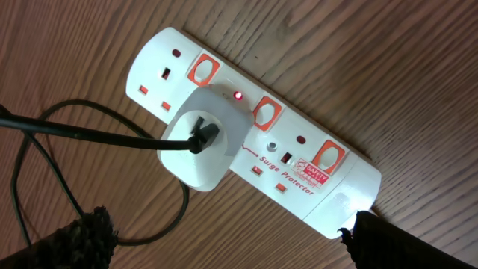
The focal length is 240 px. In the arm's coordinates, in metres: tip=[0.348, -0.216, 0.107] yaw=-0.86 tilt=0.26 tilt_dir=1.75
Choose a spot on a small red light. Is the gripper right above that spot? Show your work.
Small red light: pixel (237, 96)
Going straight down, the gripper lands at: (264, 146)
Gap right in the image: about -0.021 m
Gap up in the image: about 0.035 m
Image right, in the arm's axes = (cos(yaw), sin(yaw)) = (cos(-0.86), sin(-0.86)) = (0.652, -0.758)
Image up, in the arm's axes = (-sin(yaw), cos(yaw)) = (0.758, 0.652)
Move = gap right * image right + gap up * image up = -0.021 * (0.652, -0.758) + 0.035 * (0.758, 0.652) = (0.013, 0.039) m
Target = tip + move = (0.348, -0.216) + (0.013, 0.039) = (0.361, -0.177) m
Length of the move = sqrt(0.013^2 + 0.039^2) = 0.041 m
Lined up (within 0.02 m)? 0.041 >= 0.02, so no
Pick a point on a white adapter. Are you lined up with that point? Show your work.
White adapter: pixel (200, 168)
Going straight down, the gripper lands at: (264, 146)
Gap right in the image: about -0.036 m
Gap up in the image: about -0.007 m
Image right, in the arm's axes = (cos(yaw), sin(yaw)) = (cos(-0.86), sin(-0.86)) = (0.652, -0.758)
Image up, in the arm's axes = (-sin(yaw), cos(yaw)) = (0.758, 0.652)
Move = gap right * image right + gap up * image up = -0.036 * (0.652, -0.758) + (-0.007) * (0.758, 0.652) = (-0.029, 0.023) m
Target = tip + move = (0.348, -0.216) + (-0.029, 0.023) = (0.319, -0.193) m
Length of the move = sqrt((-0.029)^2 + 0.023^2) = 0.037 m
Lined up (within 0.02 m)? 0.037 >= 0.02, so no
